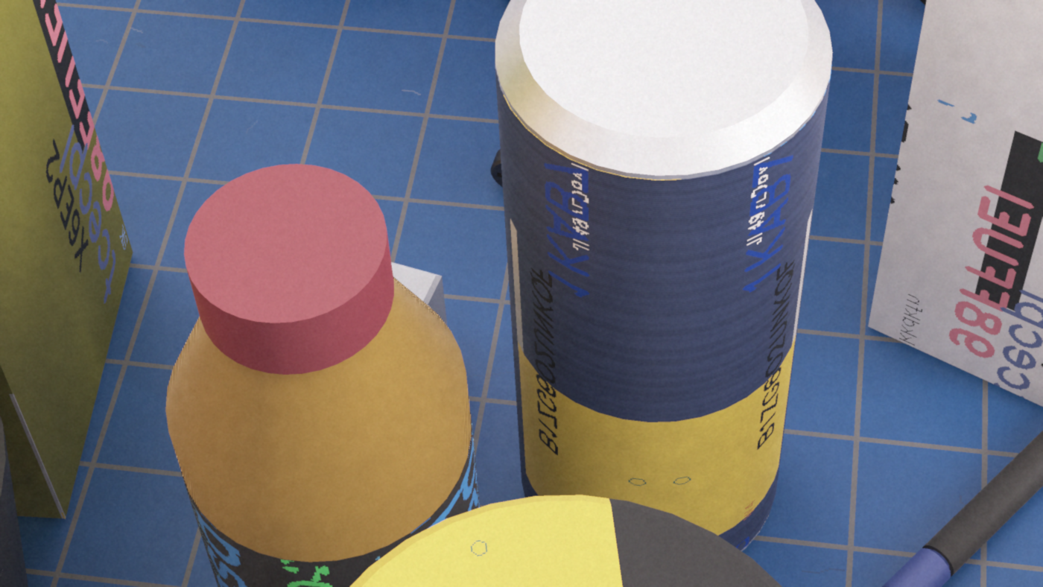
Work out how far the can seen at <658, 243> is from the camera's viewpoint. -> About 0.310m.
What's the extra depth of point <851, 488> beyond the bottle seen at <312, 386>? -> Close to 0.115m.
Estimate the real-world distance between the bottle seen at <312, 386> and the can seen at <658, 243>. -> It comes to 0.058m.
